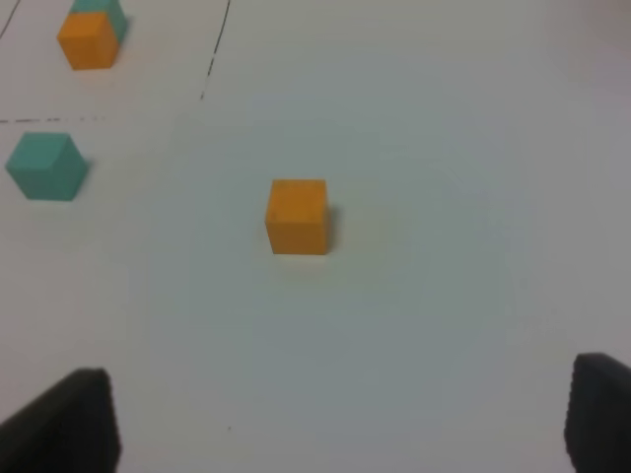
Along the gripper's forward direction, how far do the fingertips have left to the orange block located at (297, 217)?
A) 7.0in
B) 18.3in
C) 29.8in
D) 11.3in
D) 11.3in
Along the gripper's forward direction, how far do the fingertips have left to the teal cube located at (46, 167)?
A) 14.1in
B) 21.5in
A) 14.1in
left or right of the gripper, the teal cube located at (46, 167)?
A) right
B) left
B) left
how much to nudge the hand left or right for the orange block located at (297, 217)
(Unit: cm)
Left 1.5cm.
